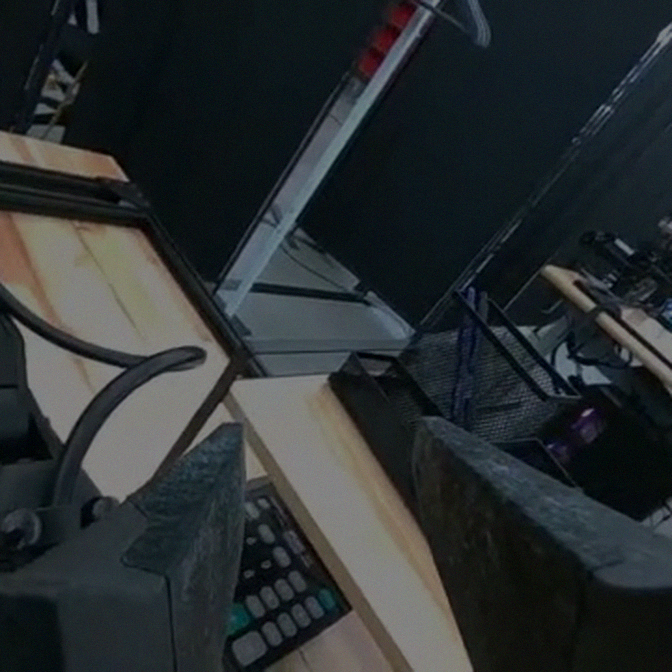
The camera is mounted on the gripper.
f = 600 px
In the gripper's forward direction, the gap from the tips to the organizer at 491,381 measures 0.30 meters.
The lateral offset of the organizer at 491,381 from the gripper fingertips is 0.15 meters right.
